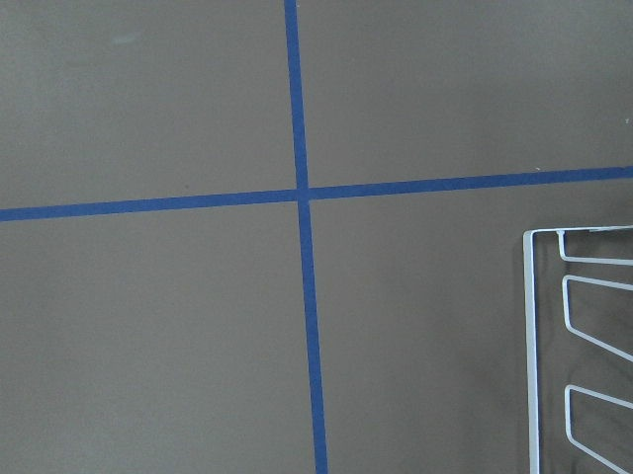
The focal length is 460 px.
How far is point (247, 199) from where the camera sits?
39.4 centimetres

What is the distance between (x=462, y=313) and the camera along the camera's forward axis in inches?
15.28

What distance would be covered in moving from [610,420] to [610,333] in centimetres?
7.2

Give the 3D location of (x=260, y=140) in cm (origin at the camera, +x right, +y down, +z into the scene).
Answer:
(-4.8, -8.5, 39.5)

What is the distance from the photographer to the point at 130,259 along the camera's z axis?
1.296 feet

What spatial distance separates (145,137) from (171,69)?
6.3 cm

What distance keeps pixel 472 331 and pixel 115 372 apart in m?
0.306

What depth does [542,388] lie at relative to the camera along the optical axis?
0.384 metres

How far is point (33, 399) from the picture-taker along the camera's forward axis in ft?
1.293

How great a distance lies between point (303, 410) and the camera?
38.9cm

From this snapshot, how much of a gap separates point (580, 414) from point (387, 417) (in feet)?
0.526

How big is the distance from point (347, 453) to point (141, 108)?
1.131 feet

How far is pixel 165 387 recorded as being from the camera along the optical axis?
0.392 meters

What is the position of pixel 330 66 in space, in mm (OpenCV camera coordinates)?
(12, -148, 395)

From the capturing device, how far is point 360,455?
0.388m

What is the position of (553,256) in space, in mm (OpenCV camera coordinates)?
(199, 15, 386)

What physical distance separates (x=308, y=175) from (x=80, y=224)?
0.660ft

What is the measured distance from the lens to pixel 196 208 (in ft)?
1.295
